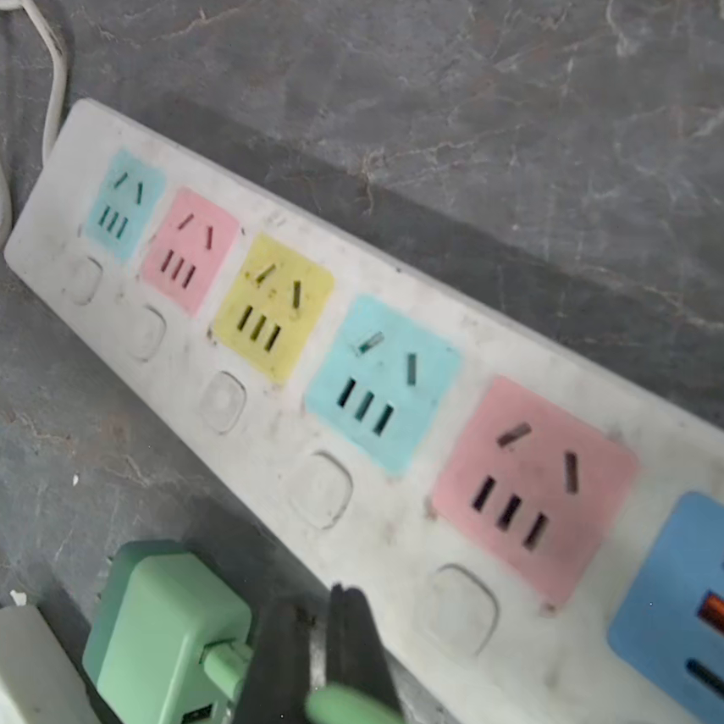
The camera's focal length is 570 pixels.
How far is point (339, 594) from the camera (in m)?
0.09
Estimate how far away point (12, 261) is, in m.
0.25
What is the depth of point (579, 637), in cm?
11.4
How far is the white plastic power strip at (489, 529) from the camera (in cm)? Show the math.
Real size ≈ 7.6 cm
Opposite edges: (414, 673), (579, 358)
Apparent size = √((579 - 414)² + (673 - 358)²) = 356 px
Depth = focal length × real size / apparent size = 570 × 7.6 / 356 = 12.2 cm
